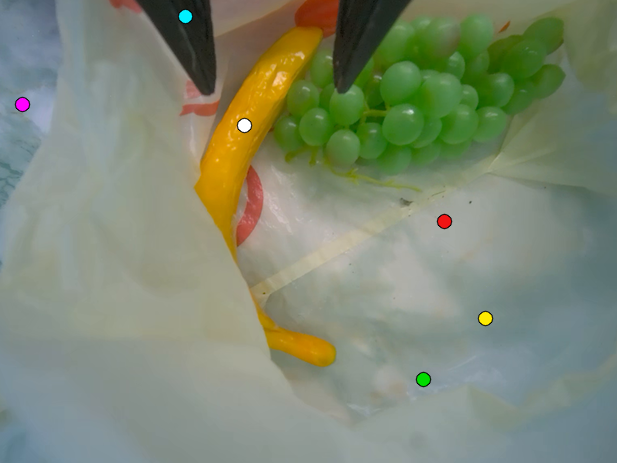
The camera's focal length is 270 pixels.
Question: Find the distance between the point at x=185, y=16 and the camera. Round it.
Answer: Roughly 7 cm.

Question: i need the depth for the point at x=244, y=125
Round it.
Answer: Somewhere near 15 cm.

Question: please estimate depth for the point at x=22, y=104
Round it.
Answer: Estimated at 16 cm.

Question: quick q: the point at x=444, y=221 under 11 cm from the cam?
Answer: Nope.

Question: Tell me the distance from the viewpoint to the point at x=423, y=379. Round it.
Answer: I'd estimate 17 cm.

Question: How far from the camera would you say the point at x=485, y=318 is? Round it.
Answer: Its depth is about 18 cm.

